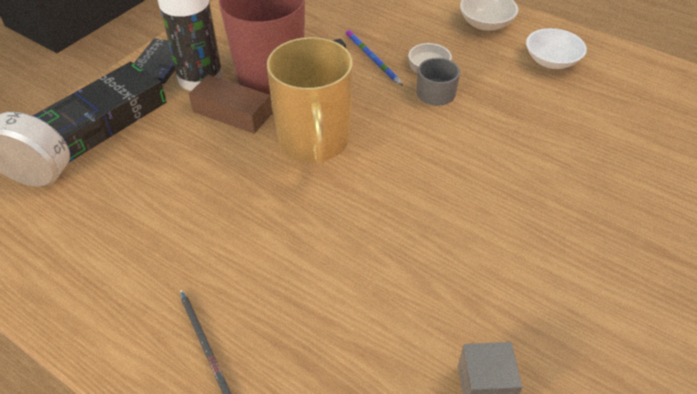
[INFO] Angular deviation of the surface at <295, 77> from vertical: 2°
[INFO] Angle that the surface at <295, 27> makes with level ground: 86°
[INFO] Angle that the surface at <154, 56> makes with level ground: 0°
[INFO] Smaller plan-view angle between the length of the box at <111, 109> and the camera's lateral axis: 49°
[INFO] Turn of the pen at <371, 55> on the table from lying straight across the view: 59°
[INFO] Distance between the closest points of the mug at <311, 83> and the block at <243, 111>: 2.3 centimetres
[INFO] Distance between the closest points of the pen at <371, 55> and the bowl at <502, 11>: 14.4 centimetres
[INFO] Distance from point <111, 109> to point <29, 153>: 11.4 centimetres
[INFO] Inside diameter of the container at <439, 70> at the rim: 4.7 centimetres
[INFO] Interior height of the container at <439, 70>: 3.1 centimetres
